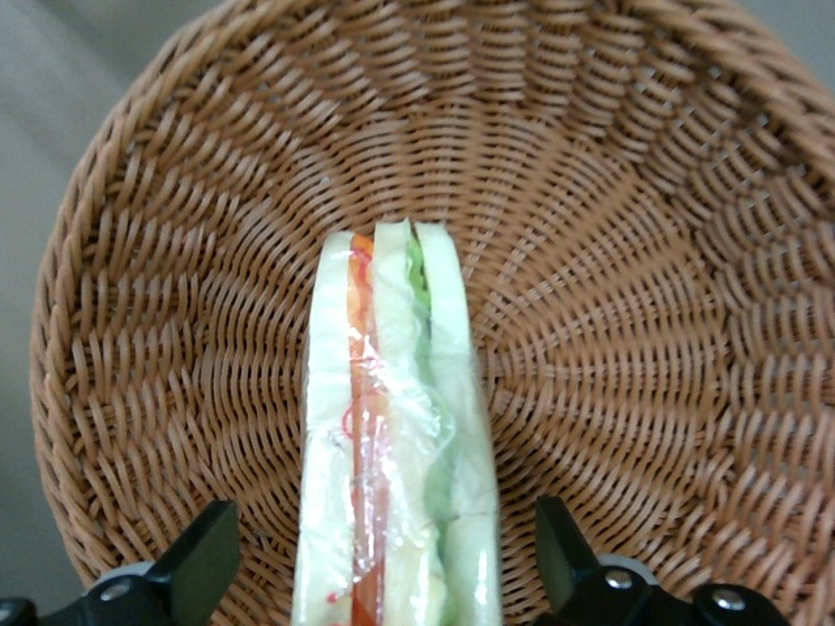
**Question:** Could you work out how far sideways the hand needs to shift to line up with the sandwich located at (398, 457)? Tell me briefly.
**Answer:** It comes to 6 millimetres to the right.

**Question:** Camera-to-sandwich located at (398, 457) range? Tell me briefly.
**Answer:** Around 127 millimetres.

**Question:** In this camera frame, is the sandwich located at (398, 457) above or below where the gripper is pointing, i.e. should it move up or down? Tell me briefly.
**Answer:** Go up to aim at the sandwich located at (398, 457).

